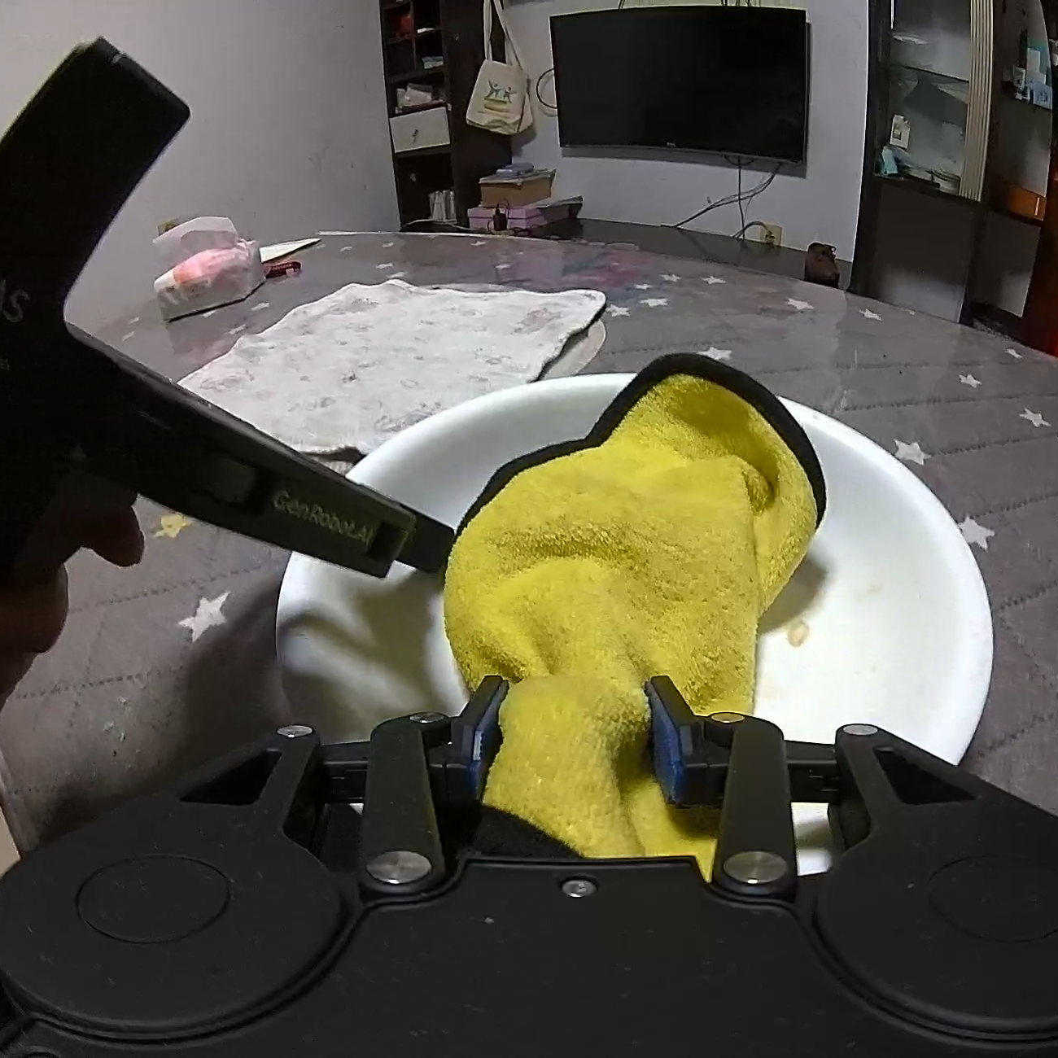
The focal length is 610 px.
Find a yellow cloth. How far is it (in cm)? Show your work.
Pixel: (620, 554)
Opposite edges: (455, 543), (757, 643)
Size in the image = √((757 - 455)² + (643 - 543)²) = 318 px
Physical size ≈ 9.5 cm
Distance = focal length · physical size / size in the image = 610 · 9.5 / 318 = 18.2 cm
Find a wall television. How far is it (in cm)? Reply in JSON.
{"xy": [679, 78], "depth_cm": 176.2}
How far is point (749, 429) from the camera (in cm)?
19.9
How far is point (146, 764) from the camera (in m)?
0.161
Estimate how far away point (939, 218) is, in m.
1.580
